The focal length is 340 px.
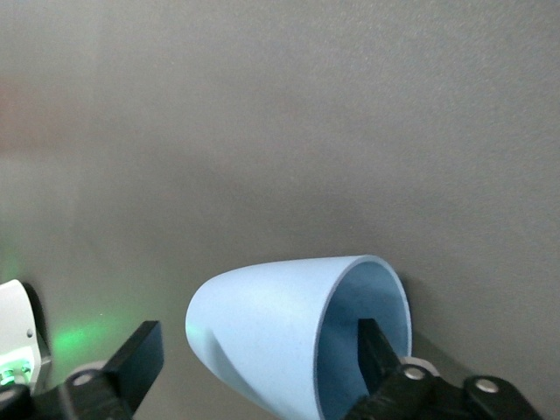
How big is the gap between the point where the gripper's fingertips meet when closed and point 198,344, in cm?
3.5

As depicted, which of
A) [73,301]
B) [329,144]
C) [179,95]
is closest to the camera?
[329,144]

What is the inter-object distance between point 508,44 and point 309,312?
5.33 inches

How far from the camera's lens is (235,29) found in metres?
0.229

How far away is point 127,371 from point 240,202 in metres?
0.136

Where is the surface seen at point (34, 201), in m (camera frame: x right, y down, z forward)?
(-0.358, -0.017, 0.484)

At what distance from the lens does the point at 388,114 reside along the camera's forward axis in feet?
0.557

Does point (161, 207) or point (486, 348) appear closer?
point (486, 348)

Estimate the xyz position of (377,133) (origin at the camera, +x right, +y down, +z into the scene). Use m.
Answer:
(0.049, -0.041, 0.174)

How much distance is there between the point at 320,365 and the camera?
7.42 inches

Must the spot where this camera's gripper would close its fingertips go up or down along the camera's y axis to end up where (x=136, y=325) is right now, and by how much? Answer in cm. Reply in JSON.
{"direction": "down", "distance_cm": 4.8}

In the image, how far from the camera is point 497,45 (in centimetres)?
14.0

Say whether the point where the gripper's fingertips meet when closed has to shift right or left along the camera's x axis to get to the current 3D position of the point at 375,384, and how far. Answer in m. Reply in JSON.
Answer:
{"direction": "right", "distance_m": 0.044}

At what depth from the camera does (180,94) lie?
26.8cm

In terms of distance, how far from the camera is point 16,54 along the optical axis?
49.2cm

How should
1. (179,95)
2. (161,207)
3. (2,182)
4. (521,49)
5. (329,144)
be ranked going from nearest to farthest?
(521,49), (329,144), (179,95), (161,207), (2,182)

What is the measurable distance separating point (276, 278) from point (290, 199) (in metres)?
0.069

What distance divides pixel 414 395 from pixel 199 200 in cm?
20.4

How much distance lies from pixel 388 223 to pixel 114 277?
29.8cm

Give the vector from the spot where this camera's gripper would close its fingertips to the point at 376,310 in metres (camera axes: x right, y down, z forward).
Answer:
(0.058, -0.013, 0.009)

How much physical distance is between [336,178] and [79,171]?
1.089 ft

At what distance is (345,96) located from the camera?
0.183 metres

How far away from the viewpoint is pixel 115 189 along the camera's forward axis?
34.0cm

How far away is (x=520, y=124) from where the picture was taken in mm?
137

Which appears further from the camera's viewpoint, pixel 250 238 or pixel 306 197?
pixel 250 238

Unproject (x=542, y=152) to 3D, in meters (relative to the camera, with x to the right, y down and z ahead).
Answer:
(0.103, -0.024, 0.133)

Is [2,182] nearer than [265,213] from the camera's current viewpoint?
No
